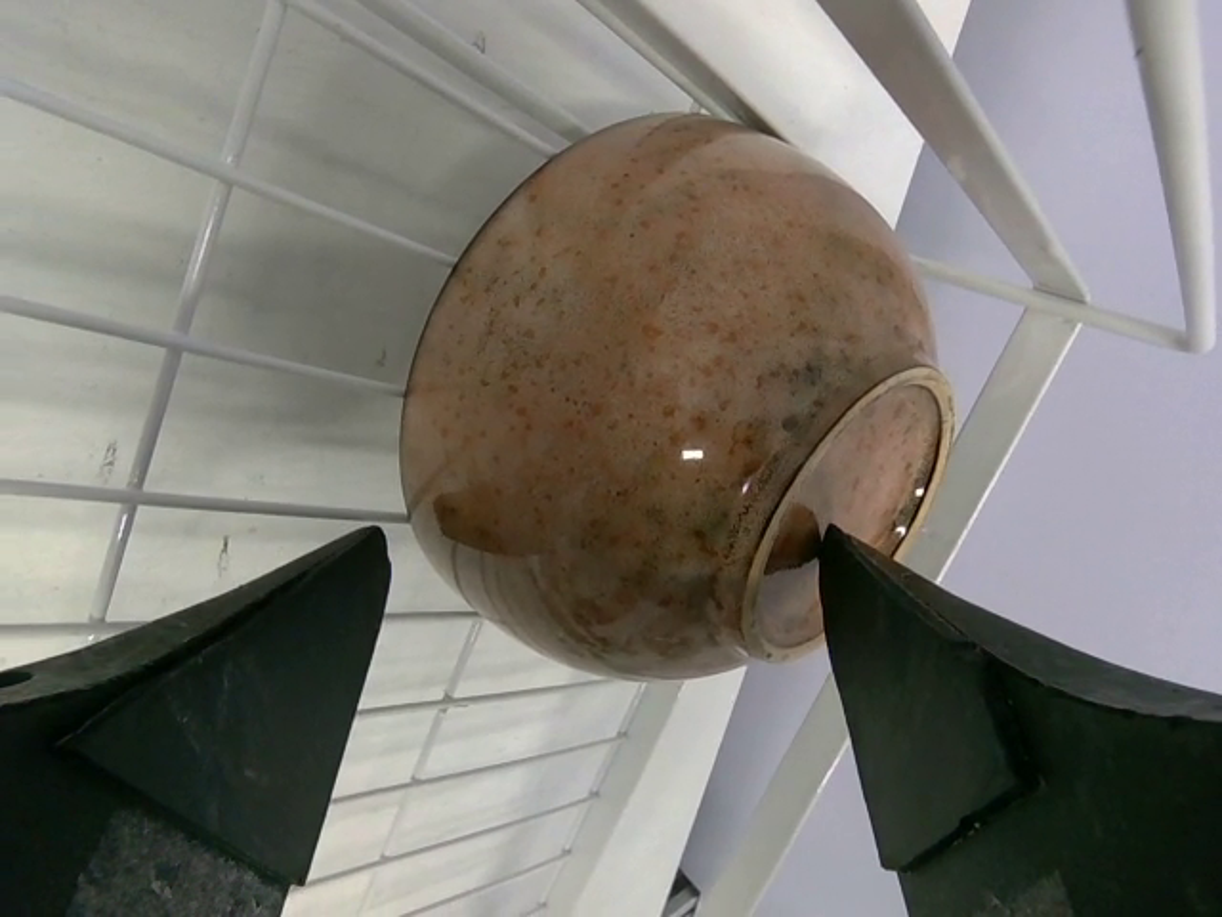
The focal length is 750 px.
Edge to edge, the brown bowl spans 10.0cm.
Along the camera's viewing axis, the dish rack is 15.3cm out.
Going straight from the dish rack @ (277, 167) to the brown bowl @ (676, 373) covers 9.8cm.
